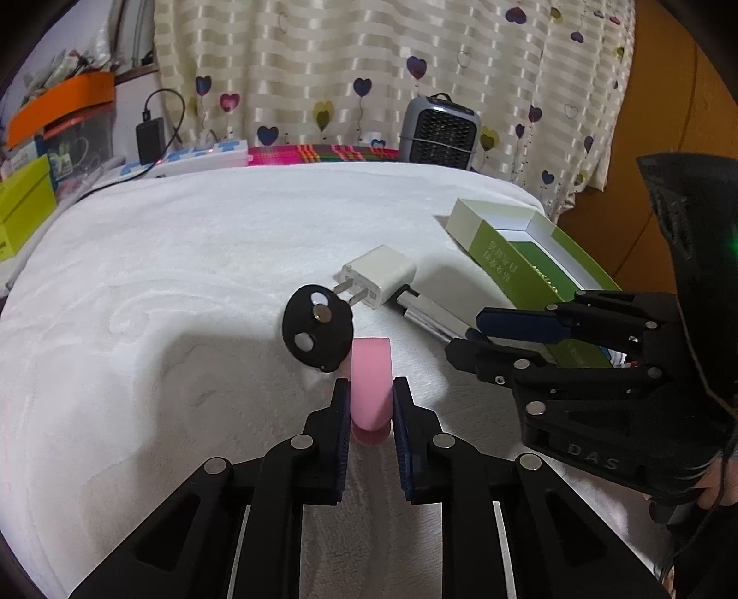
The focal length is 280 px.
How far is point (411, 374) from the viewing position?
0.494 feet

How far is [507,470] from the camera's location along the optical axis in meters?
0.067

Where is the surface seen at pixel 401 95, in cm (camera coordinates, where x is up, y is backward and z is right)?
(52.7, -53.9, 8.2)

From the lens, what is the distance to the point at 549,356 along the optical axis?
6.96 inches

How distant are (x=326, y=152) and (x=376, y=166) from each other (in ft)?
0.452

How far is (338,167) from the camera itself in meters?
0.321

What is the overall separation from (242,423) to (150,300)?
0.350 ft

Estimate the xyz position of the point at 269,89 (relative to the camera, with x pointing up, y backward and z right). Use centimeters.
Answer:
(45.0, -41.6, -19.9)

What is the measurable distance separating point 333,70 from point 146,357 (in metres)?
0.622

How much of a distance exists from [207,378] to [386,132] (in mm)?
650

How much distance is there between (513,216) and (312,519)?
34.0 centimetres

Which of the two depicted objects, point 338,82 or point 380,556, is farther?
point 338,82

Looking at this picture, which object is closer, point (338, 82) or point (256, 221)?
point (256, 221)

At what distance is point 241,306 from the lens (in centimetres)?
15.9

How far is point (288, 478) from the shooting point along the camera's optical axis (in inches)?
2.45

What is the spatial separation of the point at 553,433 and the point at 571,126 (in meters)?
0.989

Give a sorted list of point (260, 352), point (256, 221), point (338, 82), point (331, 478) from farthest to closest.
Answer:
point (338, 82), point (256, 221), point (260, 352), point (331, 478)

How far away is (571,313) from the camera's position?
120 mm

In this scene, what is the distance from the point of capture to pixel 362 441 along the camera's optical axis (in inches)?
4.32

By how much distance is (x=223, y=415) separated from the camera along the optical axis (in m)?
0.114

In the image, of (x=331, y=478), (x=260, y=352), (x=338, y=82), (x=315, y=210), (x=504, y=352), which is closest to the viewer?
(x=331, y=478)

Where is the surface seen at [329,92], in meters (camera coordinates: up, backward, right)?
(0.471, -0.471, -0.083)

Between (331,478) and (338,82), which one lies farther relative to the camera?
(338,82)
